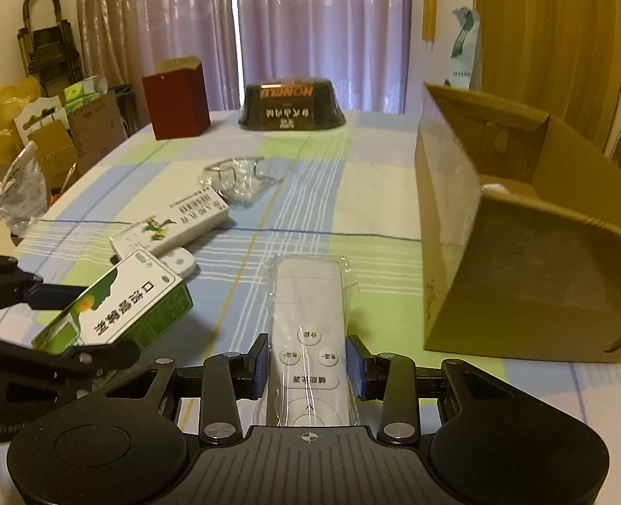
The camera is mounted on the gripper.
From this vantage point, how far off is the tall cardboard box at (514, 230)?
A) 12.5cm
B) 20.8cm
A
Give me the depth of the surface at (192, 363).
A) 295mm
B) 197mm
B
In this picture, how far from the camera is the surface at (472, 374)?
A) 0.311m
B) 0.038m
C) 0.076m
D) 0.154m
C
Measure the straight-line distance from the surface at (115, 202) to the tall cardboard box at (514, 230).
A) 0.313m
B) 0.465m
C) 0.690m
B
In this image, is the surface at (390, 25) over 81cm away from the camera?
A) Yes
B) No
A
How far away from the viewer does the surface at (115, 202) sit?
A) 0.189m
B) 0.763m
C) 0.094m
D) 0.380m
D
